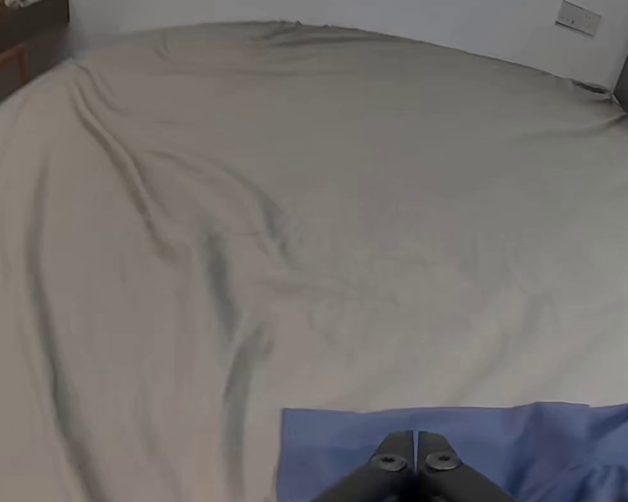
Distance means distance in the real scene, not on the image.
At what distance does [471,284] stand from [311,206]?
0.17m

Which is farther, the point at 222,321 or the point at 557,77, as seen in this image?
the point at 557,77

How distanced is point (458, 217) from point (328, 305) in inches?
7.06

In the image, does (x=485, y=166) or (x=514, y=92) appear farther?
(x=514, y=92)

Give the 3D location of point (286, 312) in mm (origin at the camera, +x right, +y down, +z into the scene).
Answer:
(-21, 44, 267)

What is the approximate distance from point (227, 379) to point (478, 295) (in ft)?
0.68

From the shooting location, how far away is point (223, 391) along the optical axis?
0.729 feet

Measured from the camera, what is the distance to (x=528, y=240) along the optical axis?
33.1 cm

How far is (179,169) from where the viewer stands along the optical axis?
0.41 meters

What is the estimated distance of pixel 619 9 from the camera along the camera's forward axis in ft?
2.67

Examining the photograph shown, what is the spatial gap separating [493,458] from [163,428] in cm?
20.4

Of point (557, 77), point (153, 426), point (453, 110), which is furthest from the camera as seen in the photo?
point (557, 77)

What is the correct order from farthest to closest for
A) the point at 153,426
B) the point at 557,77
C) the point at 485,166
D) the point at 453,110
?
the point at 557,77, the point at 453,110, the point at 485,166, the point at 153,426

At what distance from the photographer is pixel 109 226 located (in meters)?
0.34

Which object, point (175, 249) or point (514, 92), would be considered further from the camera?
point (514, 92)

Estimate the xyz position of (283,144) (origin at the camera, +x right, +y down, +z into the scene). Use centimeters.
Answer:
(-4.4, -13.5, 45.7)

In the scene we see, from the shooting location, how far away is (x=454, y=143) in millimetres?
489

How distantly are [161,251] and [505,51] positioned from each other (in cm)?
132.4

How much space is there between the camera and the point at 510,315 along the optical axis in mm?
260

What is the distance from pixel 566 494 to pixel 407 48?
114.1 cm

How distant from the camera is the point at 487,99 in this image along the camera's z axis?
0.68 meters

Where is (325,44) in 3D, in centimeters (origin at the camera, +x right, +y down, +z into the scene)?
(0.0, -57.3, 92.6)

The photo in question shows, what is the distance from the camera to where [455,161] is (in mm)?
446
